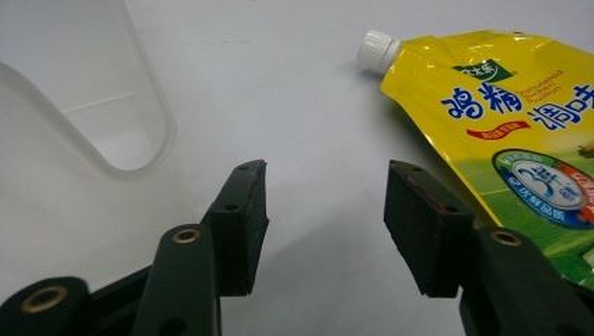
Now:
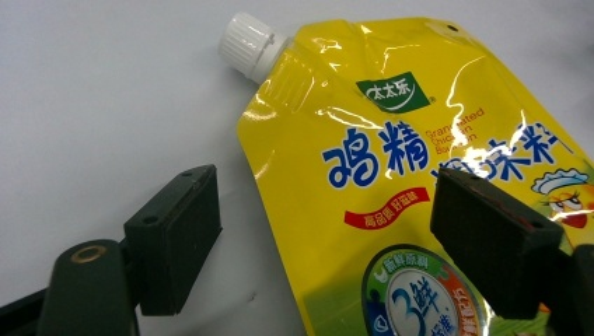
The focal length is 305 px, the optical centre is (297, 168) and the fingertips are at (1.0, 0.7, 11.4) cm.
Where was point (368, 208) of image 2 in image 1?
[483, 129]
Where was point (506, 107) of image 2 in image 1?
[583, 64]
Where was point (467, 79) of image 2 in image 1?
[540, 55]
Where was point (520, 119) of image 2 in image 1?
out of view
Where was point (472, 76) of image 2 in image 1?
[545, 53]
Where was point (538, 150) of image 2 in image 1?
out of view
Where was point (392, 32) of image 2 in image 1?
[470, 39]
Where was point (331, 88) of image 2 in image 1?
[436, 67]
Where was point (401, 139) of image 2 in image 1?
[496, 92]
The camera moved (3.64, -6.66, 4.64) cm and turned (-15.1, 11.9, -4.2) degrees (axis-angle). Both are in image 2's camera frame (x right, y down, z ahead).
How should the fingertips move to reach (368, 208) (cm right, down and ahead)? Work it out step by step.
Same point in image 1: (483, 129)
Lens distortion: small
Without the rotation = (483, 129) rotated by (15.1, -11.9, 4.2) degrees = (418, 62)
Shift in y = 62 - 208 = -146 px
Pixels from centre = 62 - 168 = -106 px
Depth = (focal length × move down - pixels from centre × move ahead) / shift = (305 × (-6.66) - (-106) × 4.64) / (-146) = (-2031.3 - (-491.84)) / (-146) = -1539.46 / (-146) = 10.5 cm
Right of the camera = (x - centre x) × depth / focal length = (368 - 297) × 10.5 / 305 = 2.4 cm
Down from the camera = (y - centre y) × depth / focal length = (208 - 168) × 10.5 / 305 = 1.4 cm
From the fingertips = (right, down, depth) - fingertips = (2.4, 1.4, 10.5) - (1.0, 0.7, 11.4) = (1.4, 0.7, -0.9) cm
Between the fingers? yes
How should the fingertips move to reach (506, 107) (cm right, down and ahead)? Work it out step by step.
Same point in image 1: (583, 64)
Lens distortion: small
Without the rotation = (583, 64) rotated by (15.1, -11.9, 4.2) degrees = (514, 9)
Shift in y = 9 - 107 = -98 px
Pixels from centre = 9 - 168 = -159 px
Depth = (focal length × move down - pixels from centre × move ahead) / shift = (305 × (-6.66) - (-159) × 4.64) / (-98) = (-2031.3 - (-737.76)) / (-98) = -1293.54 / (-98) = 13.2 cm
Right of the camera ≈ 9.2 cm
Down from the camera ≈ -2.7 cm
From the fingertips = (right, down, depth) - fingertips = (9.2, -2.7, 13.2) - (1.0, 0.7, 11.4) = (8.2, -3.4, 1.8) cm
Between the fingers? no
